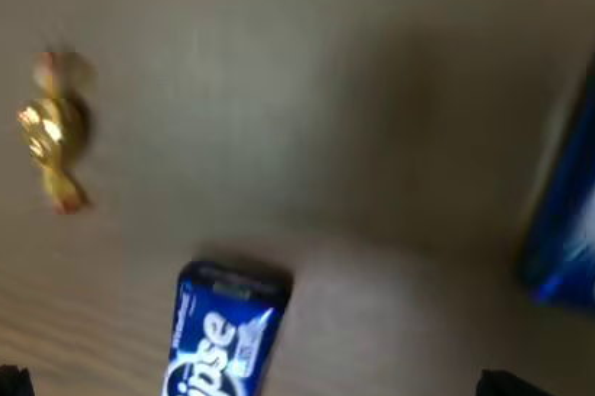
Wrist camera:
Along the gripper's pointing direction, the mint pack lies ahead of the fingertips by 2 in.
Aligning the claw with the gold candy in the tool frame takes 3 in left and 1 in up.
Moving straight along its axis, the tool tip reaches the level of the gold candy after 4 in.
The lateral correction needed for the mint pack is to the left.
